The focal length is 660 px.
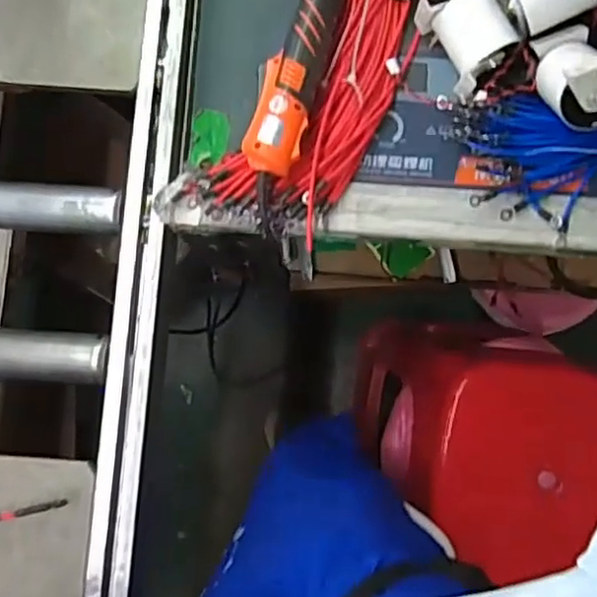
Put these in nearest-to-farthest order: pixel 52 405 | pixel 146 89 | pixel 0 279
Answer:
pixel 146 89 < pixel 0 279 < pixel 52 405

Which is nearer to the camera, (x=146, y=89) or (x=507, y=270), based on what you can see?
(x=146, y=89)

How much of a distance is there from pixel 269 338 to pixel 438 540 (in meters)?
0.715

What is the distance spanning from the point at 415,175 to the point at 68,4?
1.284ft

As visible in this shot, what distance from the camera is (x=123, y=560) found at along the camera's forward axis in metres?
0.629

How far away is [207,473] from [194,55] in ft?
3.060

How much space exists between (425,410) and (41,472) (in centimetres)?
47.4

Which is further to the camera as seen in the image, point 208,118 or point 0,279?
point 0,279

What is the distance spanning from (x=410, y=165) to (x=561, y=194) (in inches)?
5.85

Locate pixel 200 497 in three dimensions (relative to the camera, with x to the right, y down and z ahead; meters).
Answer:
(-0.193, 0.387, 1.343)

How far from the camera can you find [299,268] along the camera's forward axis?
101.2 cm

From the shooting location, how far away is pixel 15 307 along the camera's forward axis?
4.186 ft

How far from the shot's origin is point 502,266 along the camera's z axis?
3.330ft

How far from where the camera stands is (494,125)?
23.84 inches

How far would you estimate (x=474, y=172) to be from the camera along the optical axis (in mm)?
617

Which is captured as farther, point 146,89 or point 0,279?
point 0,279

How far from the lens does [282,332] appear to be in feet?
4.359

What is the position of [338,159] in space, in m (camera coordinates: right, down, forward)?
(0.037, -0.133, 0.610)

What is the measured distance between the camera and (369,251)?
1.031 metres

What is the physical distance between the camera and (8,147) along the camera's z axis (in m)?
0.884

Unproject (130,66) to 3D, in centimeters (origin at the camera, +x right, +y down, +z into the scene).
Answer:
(-16.9, -23.6, 65.2)

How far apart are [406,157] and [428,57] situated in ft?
0.337

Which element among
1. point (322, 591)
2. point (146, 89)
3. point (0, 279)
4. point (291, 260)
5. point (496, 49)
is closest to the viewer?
point (322, 591)
